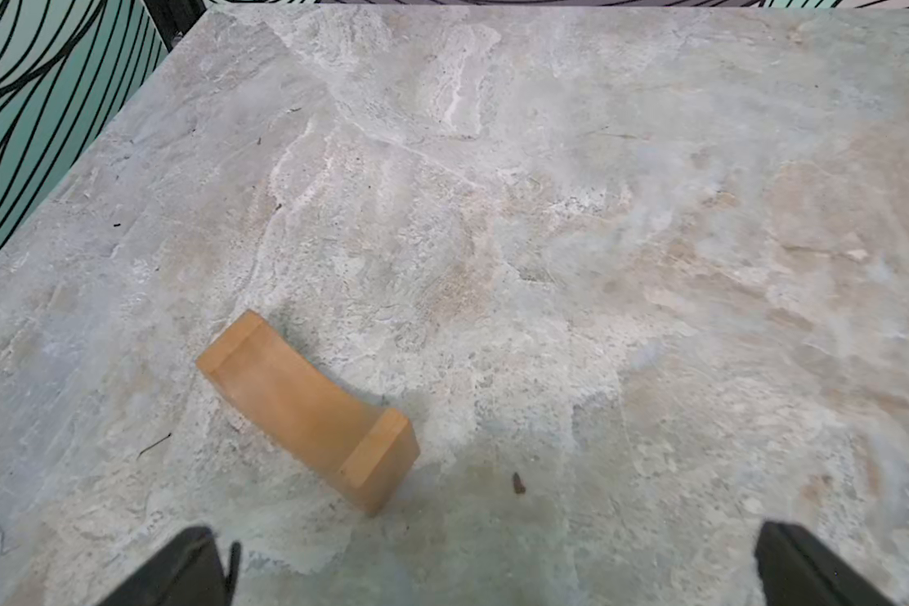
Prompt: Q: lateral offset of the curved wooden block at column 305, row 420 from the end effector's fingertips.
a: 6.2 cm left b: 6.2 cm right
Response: a: 6.2 cm left

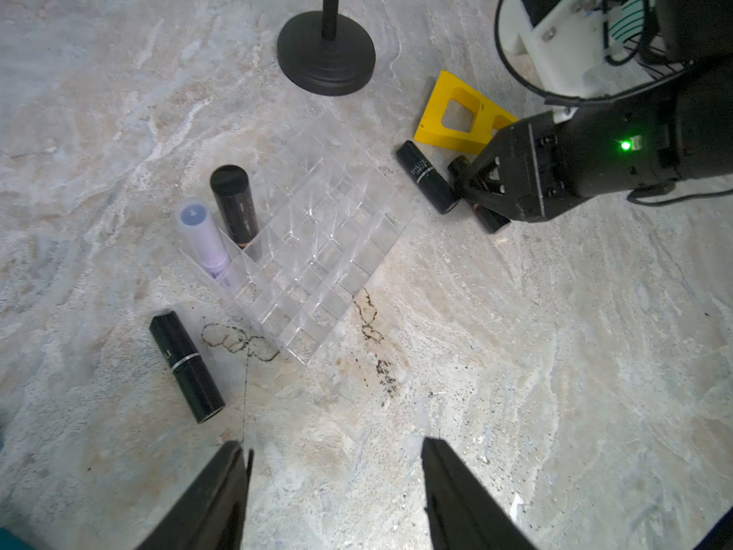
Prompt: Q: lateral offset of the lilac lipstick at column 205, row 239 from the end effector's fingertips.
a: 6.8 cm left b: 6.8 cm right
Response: a: 6.8 cm left

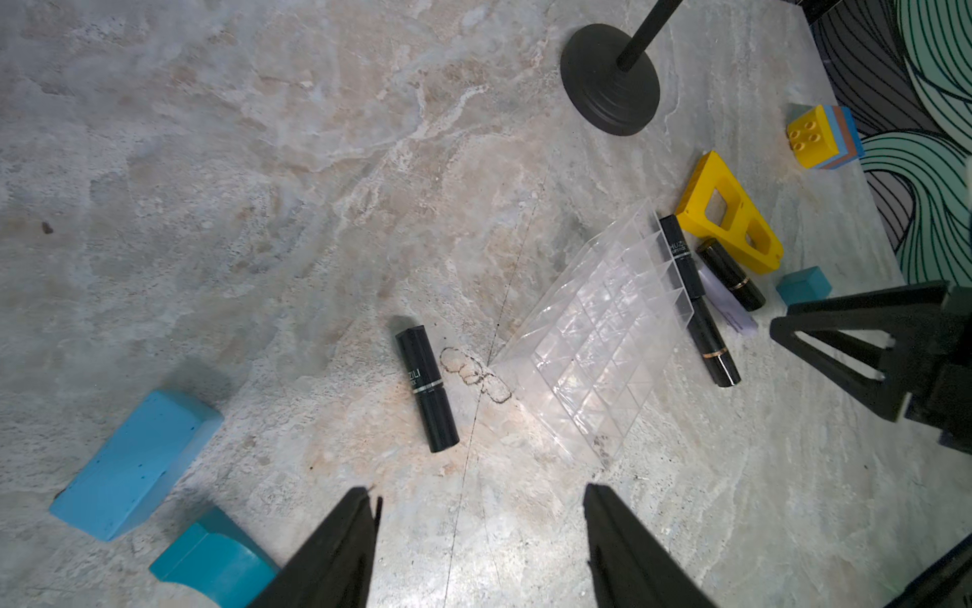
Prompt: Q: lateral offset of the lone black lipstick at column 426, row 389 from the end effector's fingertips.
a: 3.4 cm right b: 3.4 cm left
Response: b: 3.4 cm left

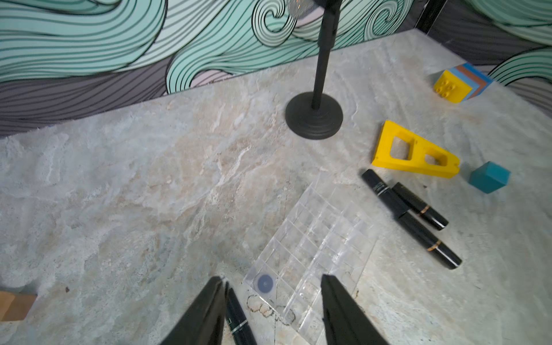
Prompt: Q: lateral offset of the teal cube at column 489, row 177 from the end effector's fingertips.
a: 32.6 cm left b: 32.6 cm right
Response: b: 32.6 cm right

